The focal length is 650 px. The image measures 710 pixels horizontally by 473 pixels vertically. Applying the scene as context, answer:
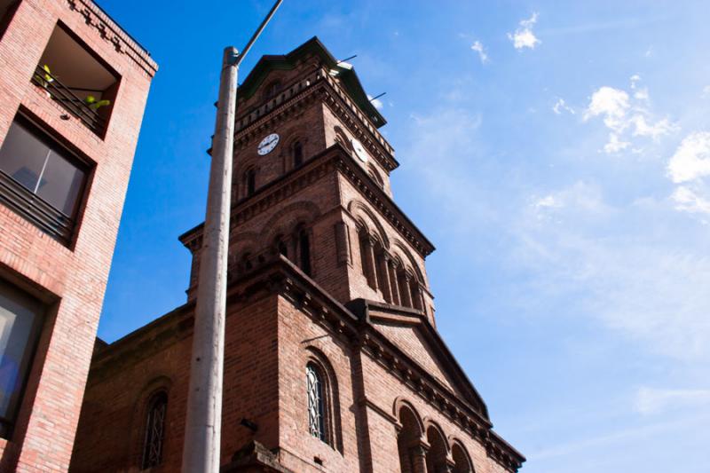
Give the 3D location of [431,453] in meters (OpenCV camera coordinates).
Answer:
(2.10, 5.94, 17.83)

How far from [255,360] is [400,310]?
6626 millimetres

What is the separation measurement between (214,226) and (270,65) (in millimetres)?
29893

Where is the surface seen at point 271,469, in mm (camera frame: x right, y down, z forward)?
(-1434, 3990, 11156)

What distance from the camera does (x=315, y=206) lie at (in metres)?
24.2

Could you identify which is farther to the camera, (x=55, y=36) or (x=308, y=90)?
(x=308, y=90)

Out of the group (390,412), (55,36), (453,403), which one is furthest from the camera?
(453,403)

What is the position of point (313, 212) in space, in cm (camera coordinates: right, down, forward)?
(-152, -88, 2409)

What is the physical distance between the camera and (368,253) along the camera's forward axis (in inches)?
944

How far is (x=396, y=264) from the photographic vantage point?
26.1m

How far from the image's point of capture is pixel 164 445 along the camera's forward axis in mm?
14023

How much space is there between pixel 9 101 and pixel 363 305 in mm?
9726

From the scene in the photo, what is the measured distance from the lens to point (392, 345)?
1717cm

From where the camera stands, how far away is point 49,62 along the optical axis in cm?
1286

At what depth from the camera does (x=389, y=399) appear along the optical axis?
16.3 m

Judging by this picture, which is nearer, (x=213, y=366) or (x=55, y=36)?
(x=213, y=366)

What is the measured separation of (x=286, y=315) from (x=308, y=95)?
17.7 metres

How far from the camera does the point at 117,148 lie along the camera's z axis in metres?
12.3

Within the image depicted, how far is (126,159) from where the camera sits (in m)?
12.4

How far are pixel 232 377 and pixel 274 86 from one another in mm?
23506

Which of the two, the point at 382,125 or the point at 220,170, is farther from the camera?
the point at 382,125

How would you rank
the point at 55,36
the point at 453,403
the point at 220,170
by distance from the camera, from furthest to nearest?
the point at 453,403 > the point at 55,36 > the point at 220,170

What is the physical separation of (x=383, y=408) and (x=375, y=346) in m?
1.60
